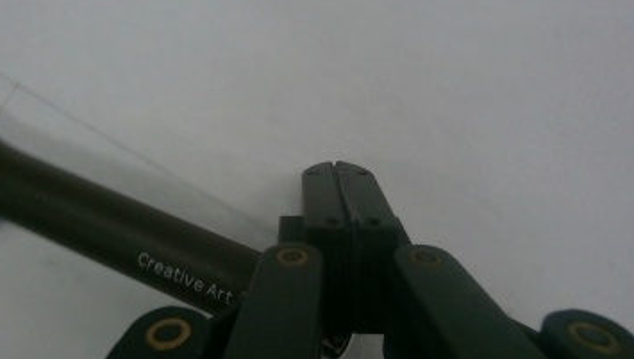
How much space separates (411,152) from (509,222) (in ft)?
0.112

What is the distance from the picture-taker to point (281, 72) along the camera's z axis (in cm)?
11.8

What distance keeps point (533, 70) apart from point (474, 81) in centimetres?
1.8

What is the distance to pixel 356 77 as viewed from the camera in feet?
0.387

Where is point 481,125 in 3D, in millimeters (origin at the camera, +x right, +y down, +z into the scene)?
(48, -16, 117)

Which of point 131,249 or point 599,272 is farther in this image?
point 599,272

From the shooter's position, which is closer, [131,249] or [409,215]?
[131,249]

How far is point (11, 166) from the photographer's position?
0.338 ft

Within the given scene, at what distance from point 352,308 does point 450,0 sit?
9.8cm

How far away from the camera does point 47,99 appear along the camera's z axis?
0.116 metres

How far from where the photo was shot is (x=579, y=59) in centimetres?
11.9

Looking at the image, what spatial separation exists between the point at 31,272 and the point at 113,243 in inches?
1.62

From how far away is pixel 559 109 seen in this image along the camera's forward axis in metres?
0.117

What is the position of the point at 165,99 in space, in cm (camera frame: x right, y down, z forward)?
(-4.7, -2.5, 11.7)

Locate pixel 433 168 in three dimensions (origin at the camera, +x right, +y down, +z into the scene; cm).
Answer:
(3.4, -0.3, 11.5)

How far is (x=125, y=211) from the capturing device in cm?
8.7

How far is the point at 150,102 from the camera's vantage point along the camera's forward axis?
0.117 metres

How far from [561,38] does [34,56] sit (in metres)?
0.164

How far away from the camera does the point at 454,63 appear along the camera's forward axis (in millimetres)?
119

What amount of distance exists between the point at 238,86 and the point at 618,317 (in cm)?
12.6
